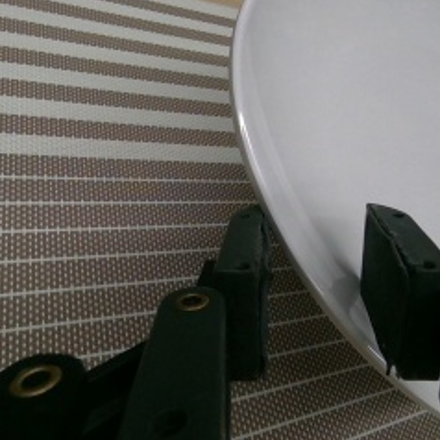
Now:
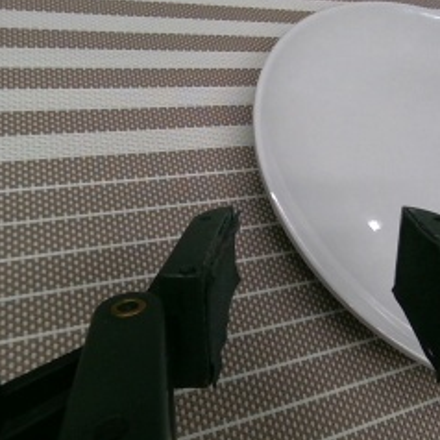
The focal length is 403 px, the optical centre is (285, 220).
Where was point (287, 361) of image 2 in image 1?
hidden
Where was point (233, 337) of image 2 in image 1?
hidden
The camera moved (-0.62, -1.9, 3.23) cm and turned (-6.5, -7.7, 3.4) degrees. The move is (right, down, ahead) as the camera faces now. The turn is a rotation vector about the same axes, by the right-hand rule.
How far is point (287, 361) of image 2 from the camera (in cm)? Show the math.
Same point in image 1: hidden, so can't triangulate
Depth ~ 13.5 cm
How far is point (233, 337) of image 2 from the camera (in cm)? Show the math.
Same point in image 1: hidden, so can't triangulate
Depth ~ 13.4 cm
